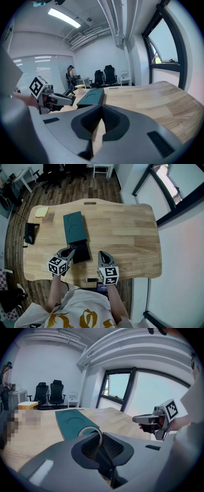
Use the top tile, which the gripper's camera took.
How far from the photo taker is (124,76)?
2.241 meters

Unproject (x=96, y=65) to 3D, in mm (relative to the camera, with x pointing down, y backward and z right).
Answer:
(-872, -2634, -327)

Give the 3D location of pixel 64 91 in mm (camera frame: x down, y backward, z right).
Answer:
(579, -2241, -2110)

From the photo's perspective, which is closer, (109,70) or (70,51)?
(109,70)

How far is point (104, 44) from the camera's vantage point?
2.202 meters

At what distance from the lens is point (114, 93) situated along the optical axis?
44.6cm

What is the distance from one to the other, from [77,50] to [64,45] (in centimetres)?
95.3

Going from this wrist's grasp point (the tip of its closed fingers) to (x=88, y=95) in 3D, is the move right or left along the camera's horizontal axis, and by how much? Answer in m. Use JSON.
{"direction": "left", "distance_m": 0.105}

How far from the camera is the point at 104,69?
7.964 ft

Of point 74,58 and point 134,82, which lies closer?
point 134,82

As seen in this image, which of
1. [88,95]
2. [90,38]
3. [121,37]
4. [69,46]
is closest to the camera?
[88,95]

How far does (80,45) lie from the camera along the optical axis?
234.9 centimetres

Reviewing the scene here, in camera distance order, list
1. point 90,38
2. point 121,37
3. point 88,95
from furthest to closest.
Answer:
point 90,38 > point 121,37 > point 88,95

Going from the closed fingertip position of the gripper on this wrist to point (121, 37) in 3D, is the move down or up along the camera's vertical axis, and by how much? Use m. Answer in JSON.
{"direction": "up", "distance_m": 1.562}

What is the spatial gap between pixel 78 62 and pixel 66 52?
101.1 centimetres

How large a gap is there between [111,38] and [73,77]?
2.748 meters

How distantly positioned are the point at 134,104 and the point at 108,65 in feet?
7.519

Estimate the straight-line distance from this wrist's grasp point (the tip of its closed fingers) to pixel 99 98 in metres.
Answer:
0.201

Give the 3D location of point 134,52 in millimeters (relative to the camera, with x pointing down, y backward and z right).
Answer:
(-953, -1277, 1061)

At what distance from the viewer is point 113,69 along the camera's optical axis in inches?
90.57

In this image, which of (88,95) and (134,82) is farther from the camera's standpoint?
(134,82)

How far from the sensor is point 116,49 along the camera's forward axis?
6.900 feet

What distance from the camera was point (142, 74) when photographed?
1089 millimetres

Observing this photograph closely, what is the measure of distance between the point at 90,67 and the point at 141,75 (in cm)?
251.8

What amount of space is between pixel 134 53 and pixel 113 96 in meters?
1.746

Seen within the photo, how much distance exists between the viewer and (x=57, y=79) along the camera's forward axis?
1961 mm

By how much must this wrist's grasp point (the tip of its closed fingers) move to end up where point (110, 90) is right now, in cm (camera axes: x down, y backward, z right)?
(5.8, -42.8, 9.7)
